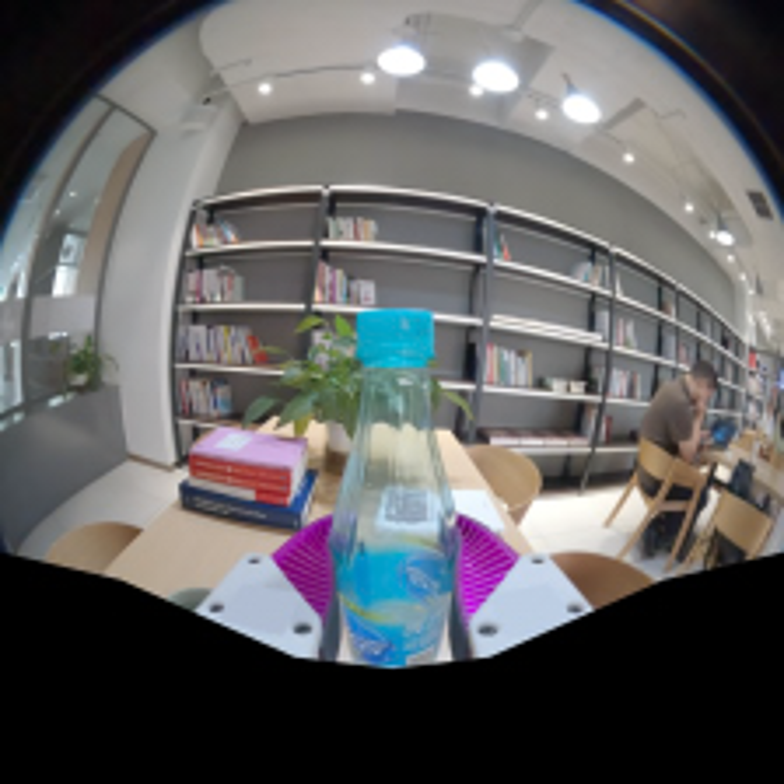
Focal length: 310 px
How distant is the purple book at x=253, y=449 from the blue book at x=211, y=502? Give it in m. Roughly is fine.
0.13 m or so.
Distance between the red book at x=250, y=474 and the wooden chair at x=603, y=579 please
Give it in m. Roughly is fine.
About 0.69 m apart.
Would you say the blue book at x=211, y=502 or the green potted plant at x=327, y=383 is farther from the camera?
The green potted plant is farther.
